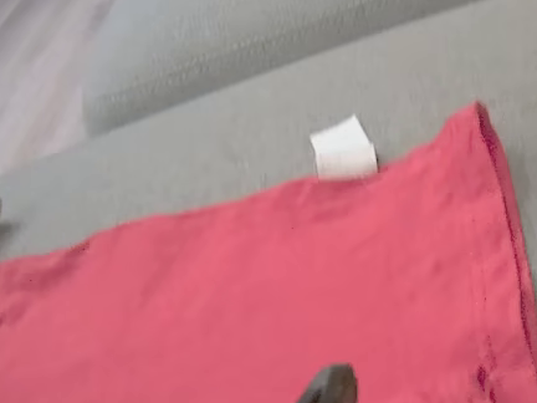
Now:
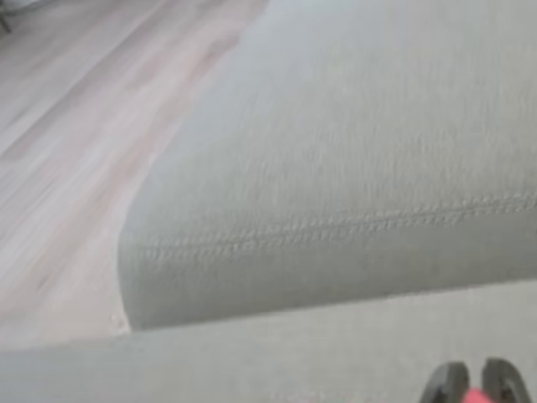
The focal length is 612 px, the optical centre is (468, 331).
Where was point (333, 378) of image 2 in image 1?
[281, 79]
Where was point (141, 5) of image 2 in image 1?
out of view
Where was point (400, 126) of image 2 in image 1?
out of view
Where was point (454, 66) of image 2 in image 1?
out of view
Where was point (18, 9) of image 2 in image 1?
out of view
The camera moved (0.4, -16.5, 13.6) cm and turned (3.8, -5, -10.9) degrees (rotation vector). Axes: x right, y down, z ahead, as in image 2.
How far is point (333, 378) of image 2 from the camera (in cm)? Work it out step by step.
In image 1: (281, 79)
Lens distortion: small
Corrected for the turn = (281, 79) rotated by (-3.8, 5, 10.9) degrees = (386, 105)
Parallax in y = 105 - 378 = -273 px
Pixels from centre = 105 - 331 = -226 px
Depth = (focal length * move down - pixels from centre * move ahead) / parallax = (612 * (-16.5) - (-226) * 13.6) / (-273) = (-10098 - (-3073.6)) / (-273) = -7024.4 / (-273) = 25.7 cm
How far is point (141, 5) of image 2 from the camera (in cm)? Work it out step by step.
In image 1: out of view, so can't triangulate
Depth ≈ 223.5 cm
